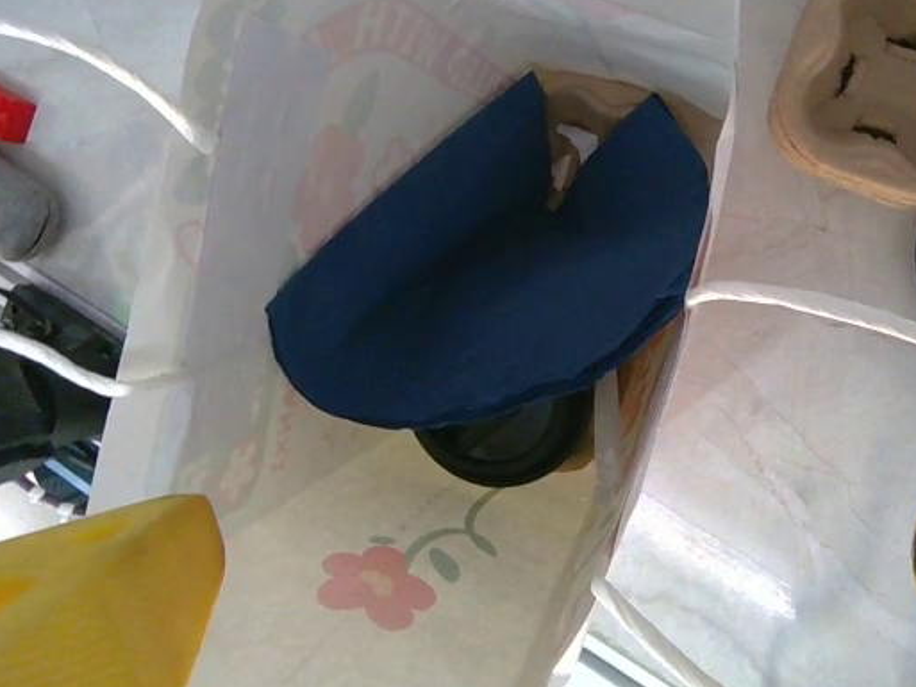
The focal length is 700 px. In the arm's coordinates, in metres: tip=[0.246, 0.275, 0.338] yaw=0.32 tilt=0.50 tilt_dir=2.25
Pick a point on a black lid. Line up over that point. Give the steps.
Black lid: pixel (509, 450)
Where the gripper would land: (670, 329)
Gap right in the picture ≈ -0.065 m
Gap up in the picture ≈ -0.044 m
Picture right, in the arm's axes = (cos(yaw), sin(yaw)) = (cos(0.32), sin(0.32)) = (0.949, 0.315)
Picture up, in the arm's axes = (-sin(yaw), cos(yaw)) = (-0.315, 0.949)
Move = gap right × picture right + gap up × picture up = -0.065 × (0.949, 0.315) + (-0.044) × (-0.315, 0.949) = (-0.048, -0.062) m
Target = tip + move = (0.246, 0.275) + (-0.048, -0.062) = (0.198, 0.213) m
Length of the move = √((-0.048)² + (-0.062)²) = 0.078 m
Lined up already (within 0.02 m)? 0.078 ≥ 0.02, so no
